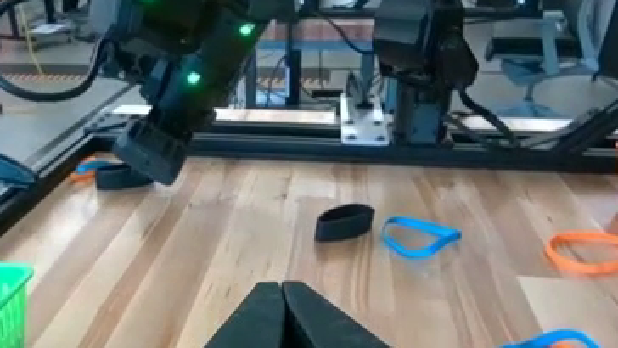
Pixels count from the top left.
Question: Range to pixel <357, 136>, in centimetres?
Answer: 61.5 centimetres, roughly.

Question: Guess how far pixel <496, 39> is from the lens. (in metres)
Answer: 2.980 metres from the camera.

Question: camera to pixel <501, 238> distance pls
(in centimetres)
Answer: Around 46.5 centimetres.

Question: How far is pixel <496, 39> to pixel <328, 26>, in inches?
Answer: approx 65.1 inches

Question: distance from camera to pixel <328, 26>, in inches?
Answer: Looks like 63.3 inches.

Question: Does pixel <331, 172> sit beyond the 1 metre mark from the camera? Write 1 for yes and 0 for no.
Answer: 0

